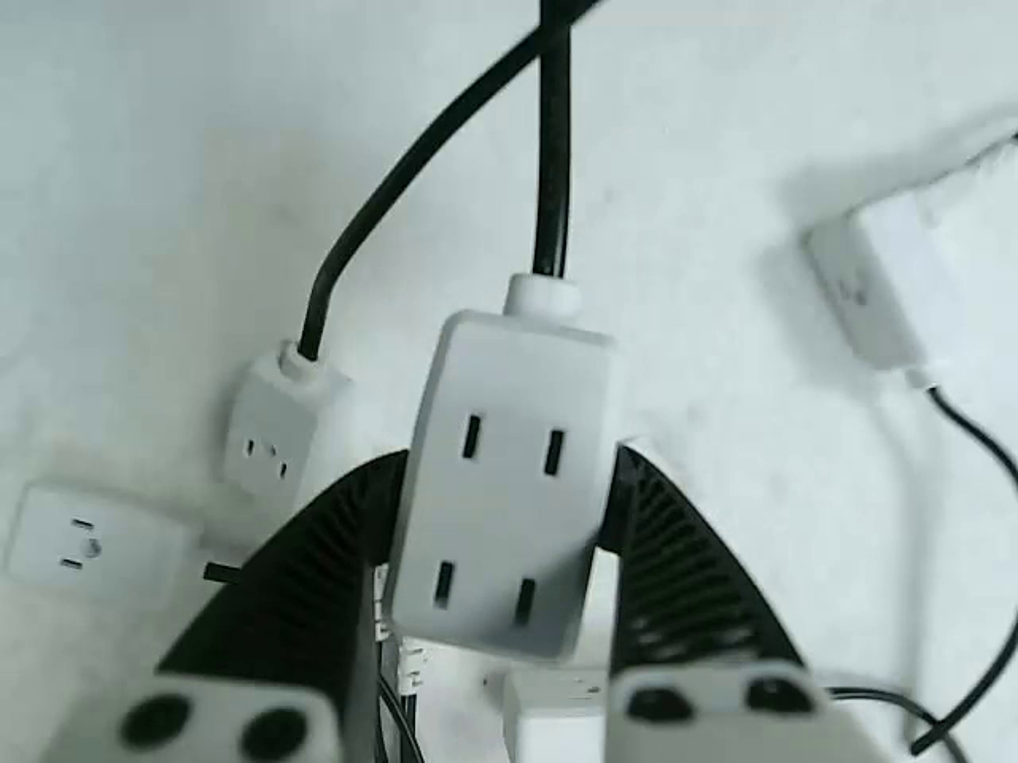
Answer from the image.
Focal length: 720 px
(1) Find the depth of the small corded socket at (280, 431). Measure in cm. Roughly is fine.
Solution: ~21 cm
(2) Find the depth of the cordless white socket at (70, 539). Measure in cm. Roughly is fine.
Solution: ~21 cm
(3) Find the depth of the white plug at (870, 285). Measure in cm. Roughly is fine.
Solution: ~21 cm
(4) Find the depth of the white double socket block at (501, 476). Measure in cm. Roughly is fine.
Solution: ~11 cm
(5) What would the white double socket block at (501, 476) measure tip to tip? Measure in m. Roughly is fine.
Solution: ~0.06 m
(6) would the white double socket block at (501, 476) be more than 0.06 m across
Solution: no
